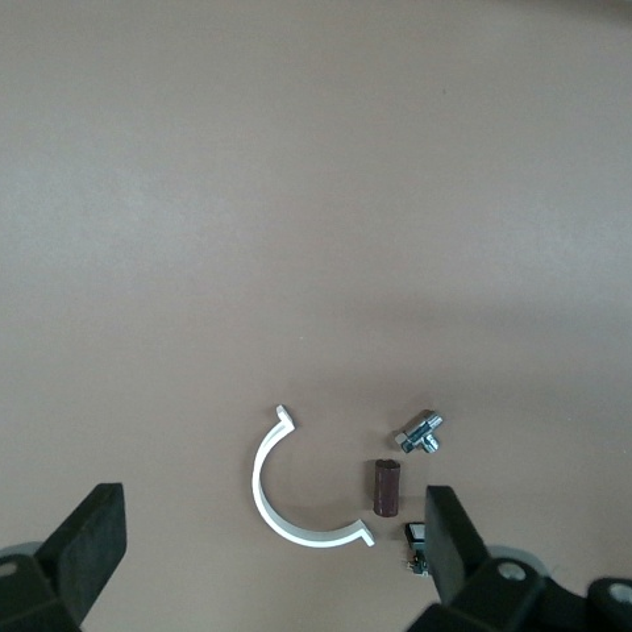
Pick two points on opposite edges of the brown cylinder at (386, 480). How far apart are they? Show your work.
Real span ≈ 6.7 cm
Edge pixels: (385, 516), (387, 460)
Apparent span = √((387 - 385)² + (516 - 460)²) = 56 px
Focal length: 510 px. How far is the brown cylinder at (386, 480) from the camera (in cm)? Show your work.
Depth = focal length · real span / apparent span = 510 · 6.7 / 56 = 61.0 cm
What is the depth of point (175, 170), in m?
0.56
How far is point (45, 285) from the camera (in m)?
0.57
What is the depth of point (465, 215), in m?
0.59
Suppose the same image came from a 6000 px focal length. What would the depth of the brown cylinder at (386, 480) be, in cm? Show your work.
Depth = focal length · real span / apparent span = 6000 · 6.7 / 56 = 717.9 cm
